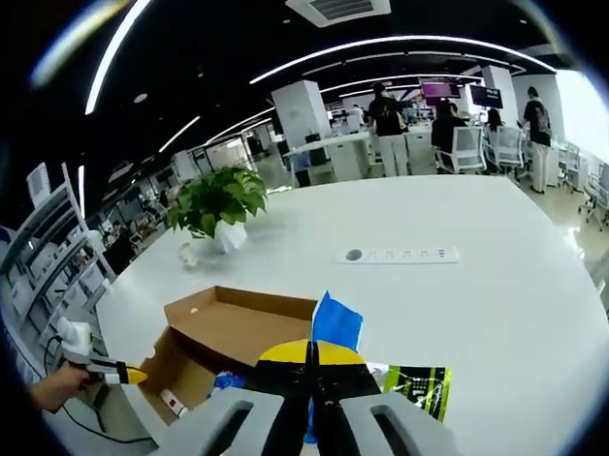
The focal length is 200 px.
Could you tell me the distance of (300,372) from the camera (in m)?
0.066

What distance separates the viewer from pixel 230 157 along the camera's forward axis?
576.7 centimetres

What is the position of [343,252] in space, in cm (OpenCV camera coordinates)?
(10.0, 6.1, 51.3)

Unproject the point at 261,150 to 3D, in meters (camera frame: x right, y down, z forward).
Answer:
(-1.317, -2.374, 5.856)

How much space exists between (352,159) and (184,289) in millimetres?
2899

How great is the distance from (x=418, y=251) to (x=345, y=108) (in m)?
6.429

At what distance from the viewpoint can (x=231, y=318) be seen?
0.362 meters

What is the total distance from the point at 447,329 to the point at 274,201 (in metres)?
0.965

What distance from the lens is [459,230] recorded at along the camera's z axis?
429 millimetres

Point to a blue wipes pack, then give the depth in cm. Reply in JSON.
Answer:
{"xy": [336, 322], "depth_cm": 12.9}

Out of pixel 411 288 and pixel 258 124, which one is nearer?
pixel 411 288

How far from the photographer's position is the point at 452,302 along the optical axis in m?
0.277

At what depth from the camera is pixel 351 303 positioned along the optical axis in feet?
1.194

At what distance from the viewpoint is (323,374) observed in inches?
2.64

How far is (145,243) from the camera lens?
395.6cm

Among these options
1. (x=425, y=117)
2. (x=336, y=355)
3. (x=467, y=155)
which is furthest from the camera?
(x=425, y=117)

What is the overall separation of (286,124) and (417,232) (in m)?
5.606

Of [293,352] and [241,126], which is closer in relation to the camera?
[293,352]
